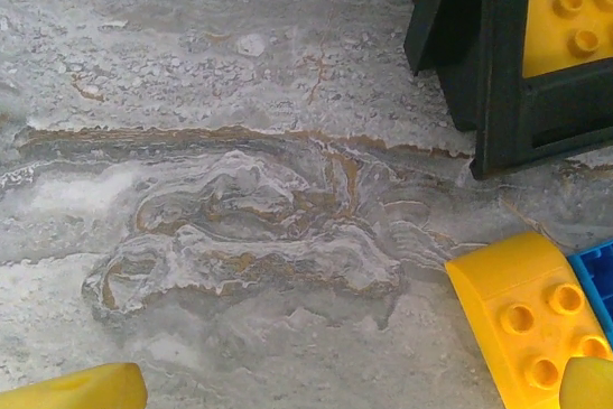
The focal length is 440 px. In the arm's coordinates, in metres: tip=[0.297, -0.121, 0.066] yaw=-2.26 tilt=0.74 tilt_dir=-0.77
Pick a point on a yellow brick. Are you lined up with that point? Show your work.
Yellow brick: pixel (529, 312)
Where the gripper would land if it went straight down: (339, 373)
Offset right in the picture ≈ 0.055 m
Offset up in the picture ≈ 0.018 m
Picture right, in the arm's axes = (cos(yaw), sin(yaw)) = (cos(-2.26), sin(-2.26)) = (-0.636, -0.772)
Picture up, in the arm's axes = (-sin(yaw), cos(yaw)) = (0.772, -0.636)
Move = offset right × picture right + offset up × picture up = 0.055 × (-0.636, -0.772) + 0.018 × (0.772, -0.636) = (-0.021, -0.054) m
Target = tip + move = (0.297, -0.121) + (-0.021, -0.054) = (0.276, -0.175) m
Length of the move = √((-0.021)² + (-0.054)²) = 0.058 m
Lined up (within 0.02 m)? 0.058 ≥ 0.02, so no
